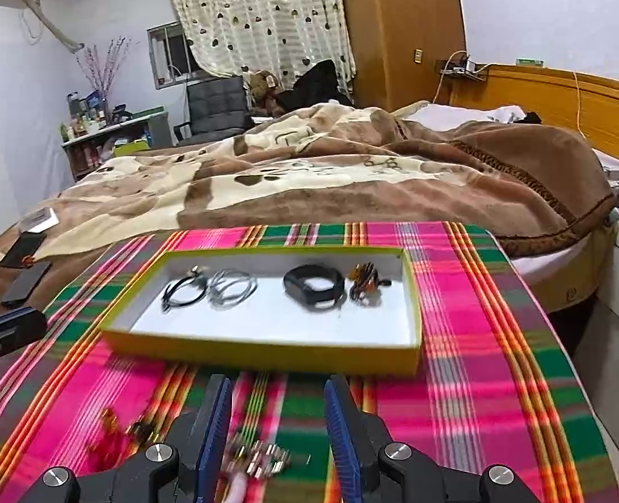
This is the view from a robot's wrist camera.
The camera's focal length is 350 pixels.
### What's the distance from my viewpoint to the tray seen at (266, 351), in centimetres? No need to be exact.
It's 25 centimetres away.

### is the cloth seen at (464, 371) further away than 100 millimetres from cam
yes

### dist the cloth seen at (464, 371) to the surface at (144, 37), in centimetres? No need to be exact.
They're about 303 centimetres apart.

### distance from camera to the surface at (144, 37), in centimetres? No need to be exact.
It's about 219 centimetres away.

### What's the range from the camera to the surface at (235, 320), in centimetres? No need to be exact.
It's about 32 centimetres away.

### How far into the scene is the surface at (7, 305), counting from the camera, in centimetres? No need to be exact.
The camera is 50 centimetres from the surface at (7, 305).

